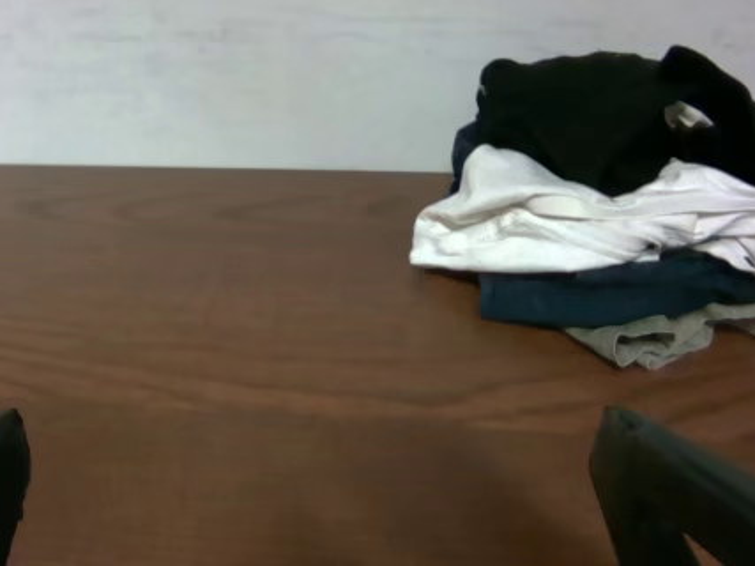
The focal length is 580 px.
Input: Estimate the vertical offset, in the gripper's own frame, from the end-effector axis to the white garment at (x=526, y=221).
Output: Move 7.4 cm down.
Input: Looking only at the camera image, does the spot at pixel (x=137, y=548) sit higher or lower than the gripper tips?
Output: The spot at pixel (x=137, y=548) is lower in the camera image.
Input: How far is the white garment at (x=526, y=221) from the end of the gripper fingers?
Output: Distance is 32.8 cm.
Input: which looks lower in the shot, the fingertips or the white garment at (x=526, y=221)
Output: The fingertips are lower in the shot.
